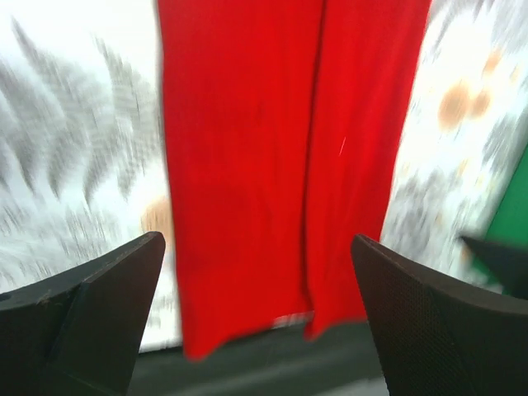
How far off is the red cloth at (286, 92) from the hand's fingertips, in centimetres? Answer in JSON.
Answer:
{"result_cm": 12.4}
